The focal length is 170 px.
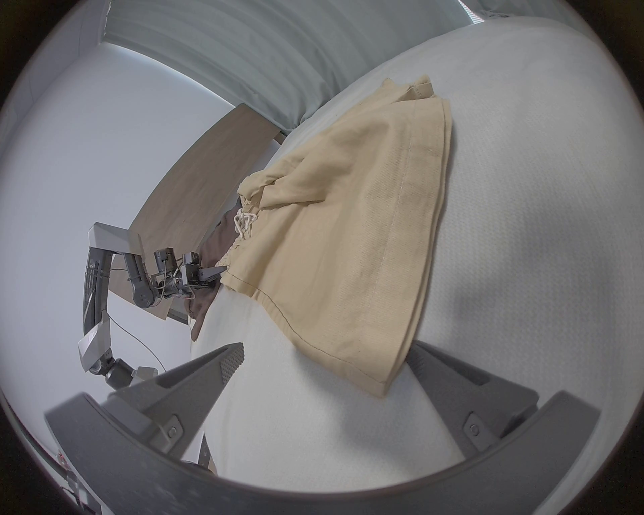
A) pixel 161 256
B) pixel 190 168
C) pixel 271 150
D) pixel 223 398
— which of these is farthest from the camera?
pixel 271 150

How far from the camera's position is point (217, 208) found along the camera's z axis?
35.43 inches

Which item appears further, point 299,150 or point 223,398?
point 299,150

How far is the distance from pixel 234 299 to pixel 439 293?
292 mm

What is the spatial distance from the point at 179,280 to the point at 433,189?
0.498 meters

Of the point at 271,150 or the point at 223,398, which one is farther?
the point at 271,150

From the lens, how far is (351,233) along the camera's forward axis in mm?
96

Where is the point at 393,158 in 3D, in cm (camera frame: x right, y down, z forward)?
(3.9, -5.4, 8.2)

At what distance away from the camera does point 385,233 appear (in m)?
0.083

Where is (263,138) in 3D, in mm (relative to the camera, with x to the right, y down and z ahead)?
(-423, -873, 1092)

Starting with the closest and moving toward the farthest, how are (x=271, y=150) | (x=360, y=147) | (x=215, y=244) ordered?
1. (x=360, y=147)
2. (x=215, y=244)
3. (x=271, y=150)

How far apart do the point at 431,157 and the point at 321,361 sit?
0.434 ft

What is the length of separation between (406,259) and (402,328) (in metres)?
0.032

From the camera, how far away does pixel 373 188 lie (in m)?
0.088

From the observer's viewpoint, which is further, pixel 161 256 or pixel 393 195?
pixel 161 256

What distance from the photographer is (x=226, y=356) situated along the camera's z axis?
74 mm

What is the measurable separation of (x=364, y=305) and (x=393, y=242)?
0.112 ft

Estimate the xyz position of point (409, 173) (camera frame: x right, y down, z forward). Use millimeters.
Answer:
(46, -44, 80)

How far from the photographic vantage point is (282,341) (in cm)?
13.2

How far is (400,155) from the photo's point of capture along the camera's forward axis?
0.266ft

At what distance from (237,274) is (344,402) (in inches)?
6.69

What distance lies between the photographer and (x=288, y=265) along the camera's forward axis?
18.4 cm

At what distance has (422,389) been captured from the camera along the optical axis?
0.176 ft
